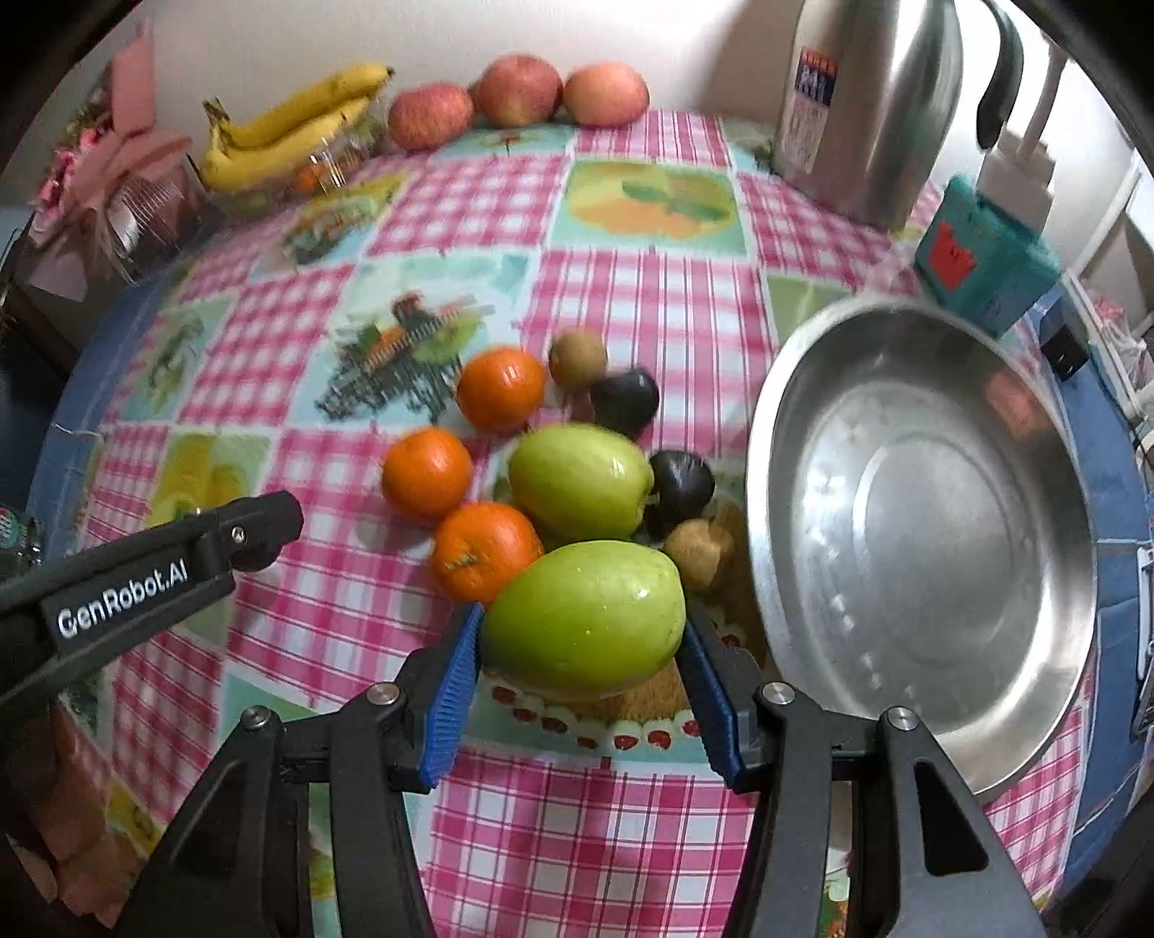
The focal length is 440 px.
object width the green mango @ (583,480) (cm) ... 5
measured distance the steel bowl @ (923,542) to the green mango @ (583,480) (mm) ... 161
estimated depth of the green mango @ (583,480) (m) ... 0.14
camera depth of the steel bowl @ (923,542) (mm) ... 157
